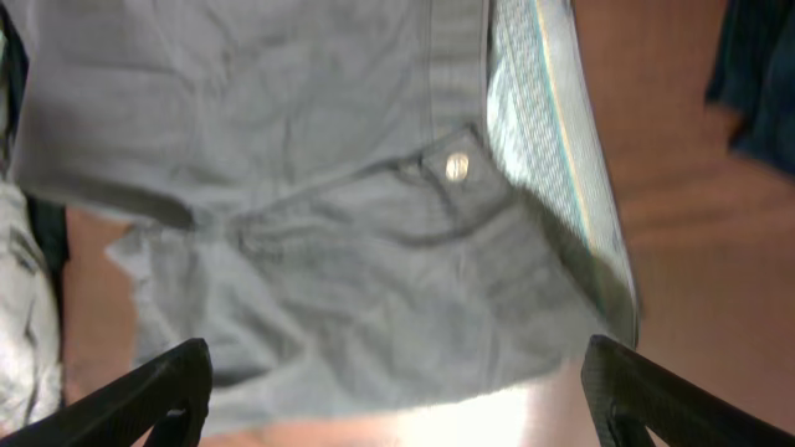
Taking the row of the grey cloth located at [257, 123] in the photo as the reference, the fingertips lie below it.
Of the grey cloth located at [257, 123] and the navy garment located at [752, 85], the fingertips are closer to the navy garment.
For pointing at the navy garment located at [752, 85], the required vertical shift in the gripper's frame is up.
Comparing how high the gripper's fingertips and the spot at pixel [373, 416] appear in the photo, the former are higher.
